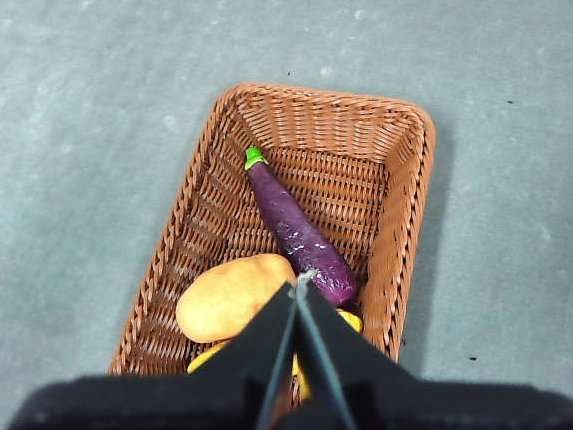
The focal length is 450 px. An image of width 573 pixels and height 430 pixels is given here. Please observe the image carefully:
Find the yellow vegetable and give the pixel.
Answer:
(208, 357)

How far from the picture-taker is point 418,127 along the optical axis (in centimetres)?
36.0

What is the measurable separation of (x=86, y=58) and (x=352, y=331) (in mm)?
541

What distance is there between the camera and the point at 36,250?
1.457 ft

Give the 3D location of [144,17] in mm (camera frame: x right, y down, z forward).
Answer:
(-170, -238, 545)

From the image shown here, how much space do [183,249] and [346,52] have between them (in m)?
0.275

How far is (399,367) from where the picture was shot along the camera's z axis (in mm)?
83

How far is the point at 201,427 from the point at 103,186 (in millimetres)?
445

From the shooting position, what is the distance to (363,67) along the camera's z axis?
0.469 metres

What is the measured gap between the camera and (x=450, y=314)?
36.3 centimetres

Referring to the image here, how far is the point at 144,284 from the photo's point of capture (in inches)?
13.66

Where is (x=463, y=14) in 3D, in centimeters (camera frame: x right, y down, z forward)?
(19.0, -21.5, 47.4)

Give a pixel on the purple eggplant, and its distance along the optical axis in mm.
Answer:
[295,228], 356 mm

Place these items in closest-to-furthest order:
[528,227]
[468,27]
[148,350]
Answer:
[148,350], [528,227], [468,27]

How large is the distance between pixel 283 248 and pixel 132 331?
12.6cm

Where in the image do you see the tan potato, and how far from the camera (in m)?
(227,298), 0.322 m

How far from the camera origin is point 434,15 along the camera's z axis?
480 millimetres

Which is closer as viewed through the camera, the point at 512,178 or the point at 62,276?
the point at 512,178

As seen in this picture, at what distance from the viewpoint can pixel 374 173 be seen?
412mm

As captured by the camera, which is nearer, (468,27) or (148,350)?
(148,350)
